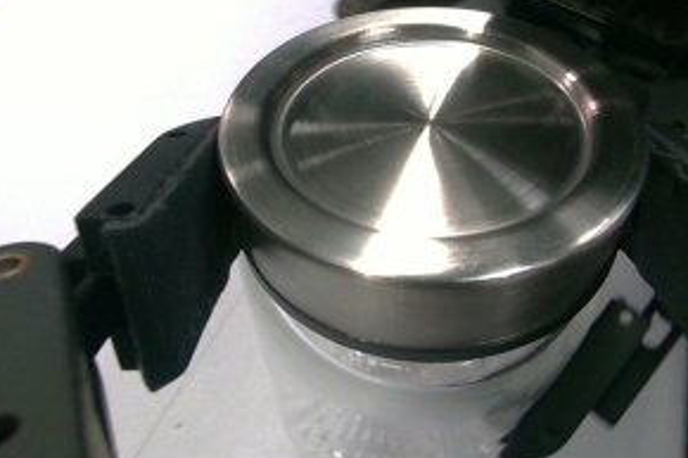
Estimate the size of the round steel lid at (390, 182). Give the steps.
Physical span ≈ 6.9 cm
Opposite edges: (231, 182), (641, 182)
Apparent span = 641 - 231 = 410 px
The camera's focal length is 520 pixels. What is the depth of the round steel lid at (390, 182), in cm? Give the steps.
Distance = focal length · physical span / apparent span = 520 · 6.9 / 410 = 8.8 cm
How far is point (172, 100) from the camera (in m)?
0.320
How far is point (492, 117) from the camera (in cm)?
9.8
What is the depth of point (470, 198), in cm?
8.6
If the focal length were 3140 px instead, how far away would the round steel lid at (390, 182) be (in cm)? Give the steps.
Distance = focal length · physical span / apparent span = 3140 · 6.9 / 410 = 52.8 cm
